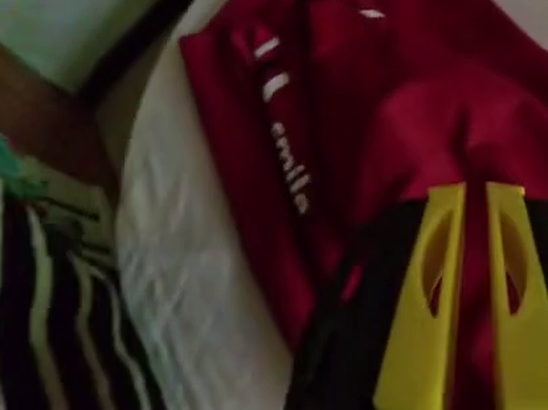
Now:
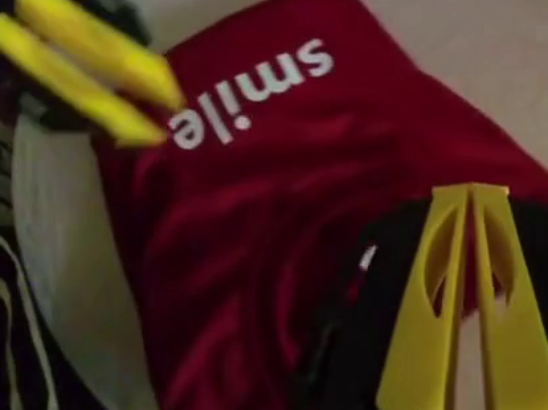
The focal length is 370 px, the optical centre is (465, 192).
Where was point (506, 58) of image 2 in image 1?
out of view
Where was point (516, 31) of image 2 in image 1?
out of view
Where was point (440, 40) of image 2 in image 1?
out of view
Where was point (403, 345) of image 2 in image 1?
on the gripper
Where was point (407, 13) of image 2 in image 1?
out of view
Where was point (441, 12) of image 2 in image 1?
out of view
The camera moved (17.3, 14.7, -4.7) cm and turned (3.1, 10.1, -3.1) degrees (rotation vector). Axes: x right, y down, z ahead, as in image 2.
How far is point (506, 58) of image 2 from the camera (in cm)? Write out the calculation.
Same point in image 1: out of view, so can't triangulate
Estimated depth: about 31.3 cm
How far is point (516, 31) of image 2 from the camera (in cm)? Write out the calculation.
Same point in image 1: out of view, so can't triangulate
Estimated depth: about 32.8 cm
